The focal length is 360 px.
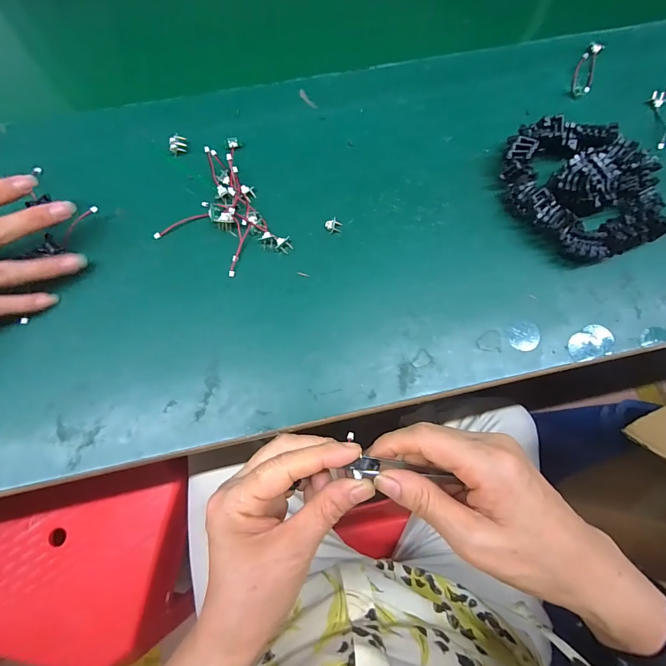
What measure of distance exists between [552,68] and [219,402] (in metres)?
0.494

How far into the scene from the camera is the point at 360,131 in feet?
1.183

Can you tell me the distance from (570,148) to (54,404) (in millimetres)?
507

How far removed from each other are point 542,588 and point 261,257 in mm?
299

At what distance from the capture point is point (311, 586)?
0.343 meters

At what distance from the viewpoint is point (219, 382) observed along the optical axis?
0.292 m

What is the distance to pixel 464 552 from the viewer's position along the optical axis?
0.194 meters

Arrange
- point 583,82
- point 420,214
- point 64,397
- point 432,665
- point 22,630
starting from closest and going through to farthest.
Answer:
point 432,665 → point 64,397 → point 420,214 → point 583,82 → point 22,630

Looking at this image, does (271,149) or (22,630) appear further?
(22,630)

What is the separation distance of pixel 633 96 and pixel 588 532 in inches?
17.50

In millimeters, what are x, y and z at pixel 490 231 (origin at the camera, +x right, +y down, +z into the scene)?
(147, -95, 336)

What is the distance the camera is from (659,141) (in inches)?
14.33

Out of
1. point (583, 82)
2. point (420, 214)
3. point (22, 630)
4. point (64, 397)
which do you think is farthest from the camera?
point (22, 630)

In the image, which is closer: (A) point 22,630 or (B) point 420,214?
(B) point 420,214

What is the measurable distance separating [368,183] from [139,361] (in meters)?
0.262

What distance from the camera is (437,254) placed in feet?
1.075

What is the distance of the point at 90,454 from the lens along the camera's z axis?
0.921ft

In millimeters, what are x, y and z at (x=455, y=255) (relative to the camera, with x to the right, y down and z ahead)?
(112, -71, 328)

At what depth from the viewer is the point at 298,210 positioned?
33.7 cm

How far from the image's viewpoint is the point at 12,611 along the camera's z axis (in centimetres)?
47.1

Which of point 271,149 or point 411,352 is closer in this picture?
point 411,352

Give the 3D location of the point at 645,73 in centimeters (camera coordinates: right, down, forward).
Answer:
(33.8, -28.1, 39.0)

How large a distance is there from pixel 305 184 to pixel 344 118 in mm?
87
